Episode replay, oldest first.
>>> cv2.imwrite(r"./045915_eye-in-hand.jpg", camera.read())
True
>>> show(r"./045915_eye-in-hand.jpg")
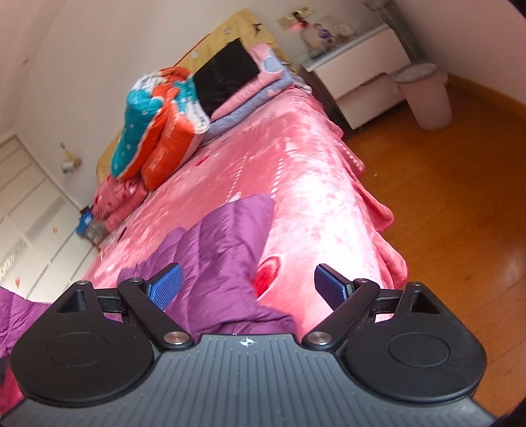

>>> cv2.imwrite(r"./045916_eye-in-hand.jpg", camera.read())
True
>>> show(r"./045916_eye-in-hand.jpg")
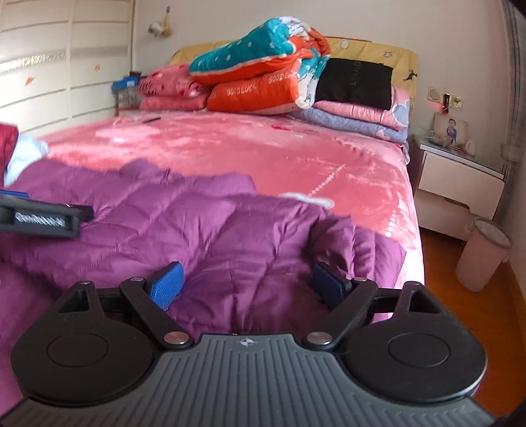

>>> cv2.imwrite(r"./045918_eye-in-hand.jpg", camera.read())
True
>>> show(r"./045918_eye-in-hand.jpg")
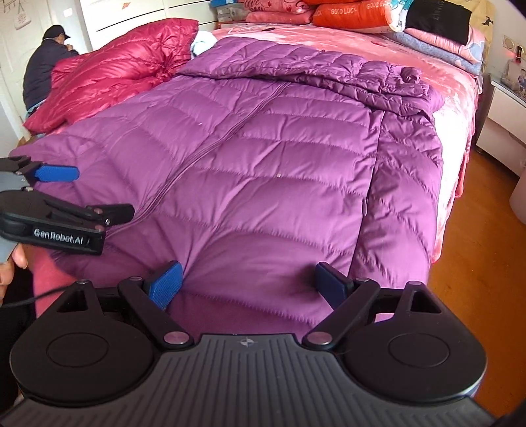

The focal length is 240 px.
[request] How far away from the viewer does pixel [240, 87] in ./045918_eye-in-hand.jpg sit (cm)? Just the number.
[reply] 39.0
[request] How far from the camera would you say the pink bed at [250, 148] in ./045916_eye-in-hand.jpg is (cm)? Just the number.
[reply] 62.1
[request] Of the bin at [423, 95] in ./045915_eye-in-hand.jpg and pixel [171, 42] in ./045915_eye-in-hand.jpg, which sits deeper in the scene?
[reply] pixel [171, 42] in ./045915_eye-in-hand.jpg
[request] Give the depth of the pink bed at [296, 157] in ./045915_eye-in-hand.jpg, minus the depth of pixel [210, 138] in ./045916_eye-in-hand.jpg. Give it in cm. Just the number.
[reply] -27.1
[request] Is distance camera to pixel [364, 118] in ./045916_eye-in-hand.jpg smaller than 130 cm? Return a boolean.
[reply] True
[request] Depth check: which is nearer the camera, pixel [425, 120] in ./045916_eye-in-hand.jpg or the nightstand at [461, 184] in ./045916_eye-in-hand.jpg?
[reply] nightstand at [461, 184] in ./045916_eye-in-hand.jpg
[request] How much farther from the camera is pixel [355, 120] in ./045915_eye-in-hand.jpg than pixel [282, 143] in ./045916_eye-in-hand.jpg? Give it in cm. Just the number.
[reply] 44.6
